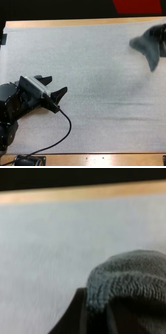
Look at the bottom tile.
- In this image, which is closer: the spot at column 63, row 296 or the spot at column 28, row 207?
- the spot at column 63, row 296
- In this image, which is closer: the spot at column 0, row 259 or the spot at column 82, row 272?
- the spot at column 82, row 272
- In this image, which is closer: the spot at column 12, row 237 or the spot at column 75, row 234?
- the spot at column 75, row 234
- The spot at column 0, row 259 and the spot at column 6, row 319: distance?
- 0.169 m
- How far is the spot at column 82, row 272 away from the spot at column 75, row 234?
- 0.099 m
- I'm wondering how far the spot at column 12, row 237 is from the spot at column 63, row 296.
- 0.248 m
